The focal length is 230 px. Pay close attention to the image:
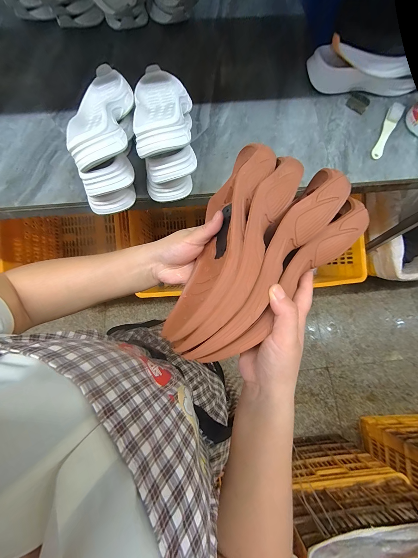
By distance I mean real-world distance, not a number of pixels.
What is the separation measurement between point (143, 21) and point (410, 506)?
155.1 centimetres

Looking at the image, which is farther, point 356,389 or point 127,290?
point 356,389

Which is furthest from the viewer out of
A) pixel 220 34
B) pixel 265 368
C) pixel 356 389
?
pixel 356 389

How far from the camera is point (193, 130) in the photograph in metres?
0.530

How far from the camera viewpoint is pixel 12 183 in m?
0.497

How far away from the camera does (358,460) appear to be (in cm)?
93.5

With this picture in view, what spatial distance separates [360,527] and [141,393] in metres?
0.857

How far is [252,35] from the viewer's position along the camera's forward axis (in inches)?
24.81

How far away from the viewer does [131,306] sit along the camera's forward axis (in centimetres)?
138.5

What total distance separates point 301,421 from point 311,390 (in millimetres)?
169

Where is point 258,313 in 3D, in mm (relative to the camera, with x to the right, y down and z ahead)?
(45, 32, 209)

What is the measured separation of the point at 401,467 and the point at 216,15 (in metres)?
1.744

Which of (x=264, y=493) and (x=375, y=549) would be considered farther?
(x=375, y=549)

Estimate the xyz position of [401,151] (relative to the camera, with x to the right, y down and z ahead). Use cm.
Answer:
(44.3, -29.3, 53.1)

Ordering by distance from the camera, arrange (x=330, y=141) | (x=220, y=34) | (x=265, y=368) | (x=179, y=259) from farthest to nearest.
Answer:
(x=220, y=34) → (x=330, y=141) → (x=179, y=259) → (x=265, y=368)

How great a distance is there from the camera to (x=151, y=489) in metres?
0.151

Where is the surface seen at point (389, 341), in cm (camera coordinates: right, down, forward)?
(106.1, 37.0, 136.0)

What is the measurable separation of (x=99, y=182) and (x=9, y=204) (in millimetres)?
252

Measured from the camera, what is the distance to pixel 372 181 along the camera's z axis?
1.679 ft

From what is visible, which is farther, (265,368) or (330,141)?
(330,141)

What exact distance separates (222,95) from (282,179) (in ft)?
1.611

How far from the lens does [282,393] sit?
0.712ft

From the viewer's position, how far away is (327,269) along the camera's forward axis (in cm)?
124.1
